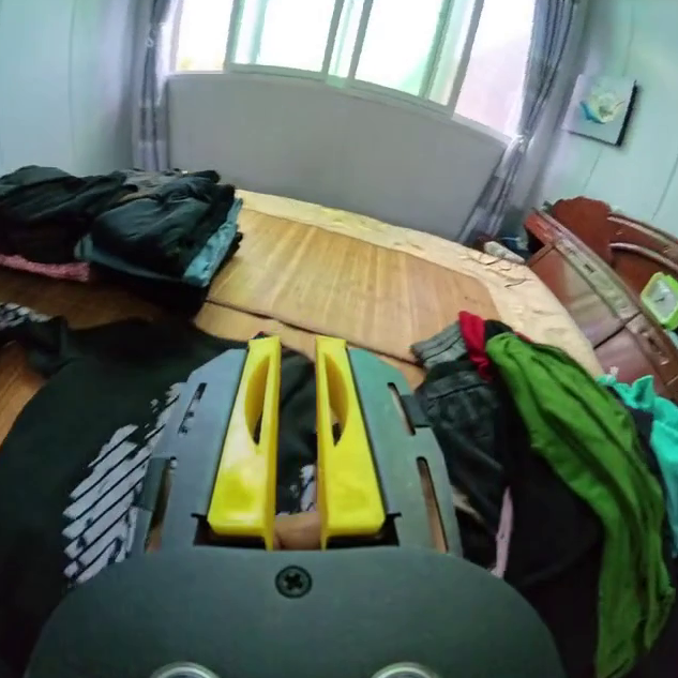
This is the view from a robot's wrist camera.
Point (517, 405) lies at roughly 0.50 m from the camera.
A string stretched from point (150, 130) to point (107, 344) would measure 2.25 m.
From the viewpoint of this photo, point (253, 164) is 2.01 m away.
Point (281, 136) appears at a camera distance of 1.88 m.
